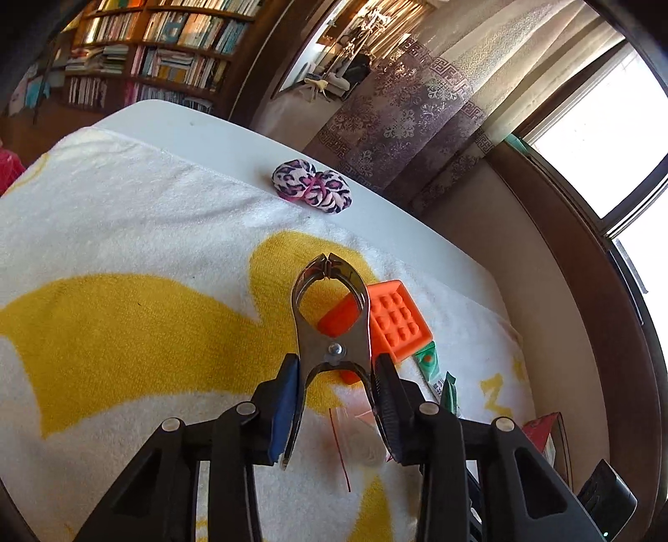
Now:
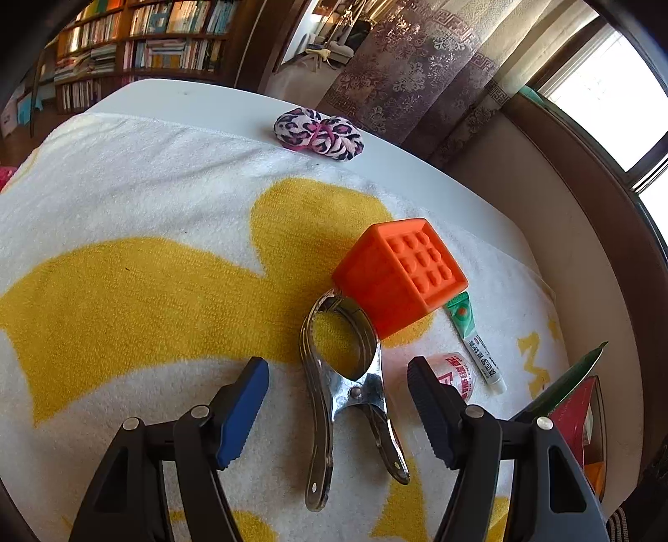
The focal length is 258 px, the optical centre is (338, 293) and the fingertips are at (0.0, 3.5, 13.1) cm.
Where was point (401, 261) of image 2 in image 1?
[377, 319]
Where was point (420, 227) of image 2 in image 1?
[395, 288]
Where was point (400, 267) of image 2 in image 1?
[375, 324]
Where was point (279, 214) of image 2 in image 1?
[273, 267]
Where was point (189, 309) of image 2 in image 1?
[196, 347]
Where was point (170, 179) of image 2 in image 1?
[177, 220]
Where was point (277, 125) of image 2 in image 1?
[275, 175]
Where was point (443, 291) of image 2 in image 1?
[411, 344]
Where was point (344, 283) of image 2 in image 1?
[327, 333]
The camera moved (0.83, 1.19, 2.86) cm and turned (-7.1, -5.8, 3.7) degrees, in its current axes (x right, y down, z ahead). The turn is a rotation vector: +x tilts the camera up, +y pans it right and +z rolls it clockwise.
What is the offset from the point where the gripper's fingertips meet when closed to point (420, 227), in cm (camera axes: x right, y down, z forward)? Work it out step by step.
In image 1: (395, 288)
Lens distortion: too large to triangulate
Depth ≈ 15.4 cm
Right of the camera ≈ 5.2 cm
Down from the camera ≈ -4.2 cm
From the fingertips = (right, down, depth) - fingertips = (5.2, -4.2, 15.4) - (0.0, 3.5, 13.1) = (5.2, -7.7, 2.3) cm
Between the fingers? no
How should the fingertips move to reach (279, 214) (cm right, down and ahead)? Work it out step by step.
In image 1: (273, 267)
Lens distortion: too large to triangulate
Depth ≈ 17.2 cm
Right of the camera ≈ -4.2 cm
Down from the camera ≈ -5.5 cm
From the fingertips = (right, down, depth) - fingertips = (-4.2, -5.5, 17.2) - (0.0, 3.5, 13.1) = (-4.2, -9.0, 4.1) cm
Between the fingers? no
